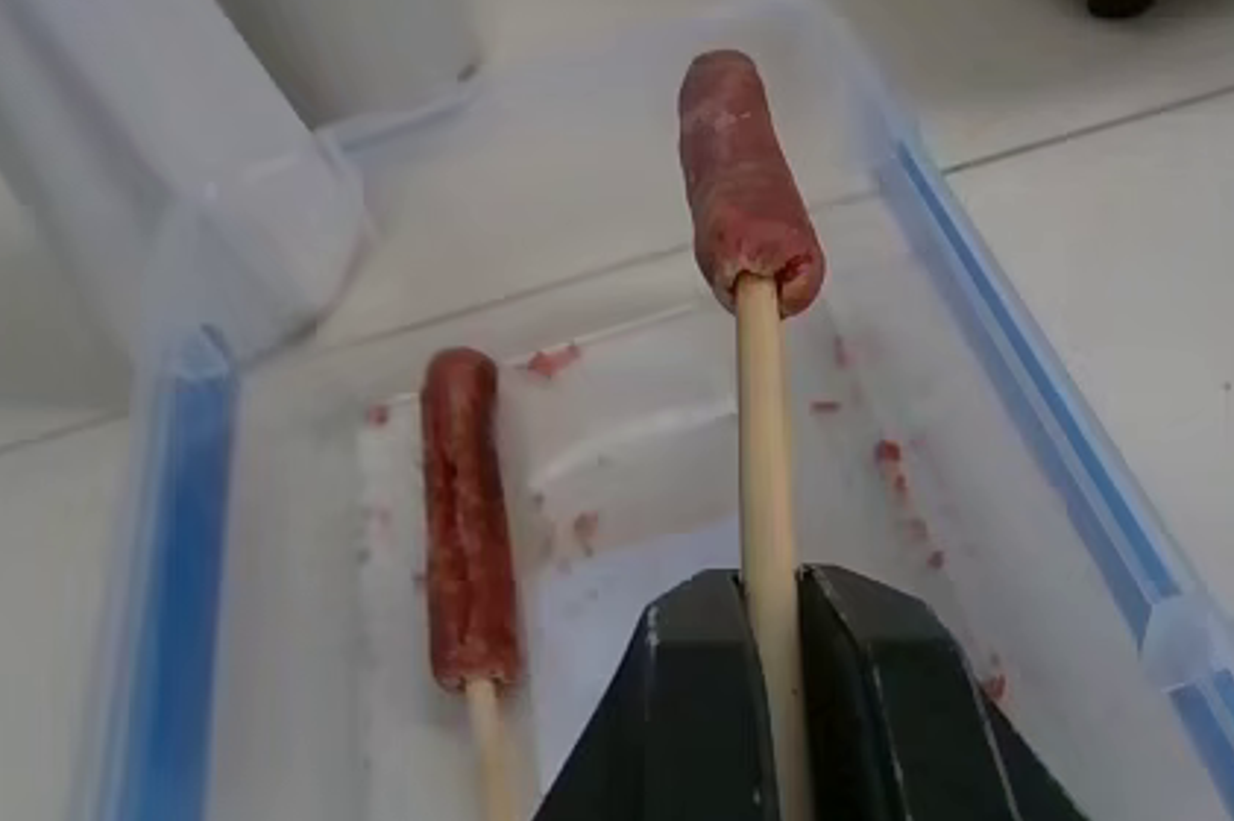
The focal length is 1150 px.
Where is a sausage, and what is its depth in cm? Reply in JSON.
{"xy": [751, 183], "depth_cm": 13.2}
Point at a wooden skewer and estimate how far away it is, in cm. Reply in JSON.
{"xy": [769, 461], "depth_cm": 10.4}
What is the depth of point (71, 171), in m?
0.277
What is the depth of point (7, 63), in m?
0.260
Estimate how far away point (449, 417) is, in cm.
25.5
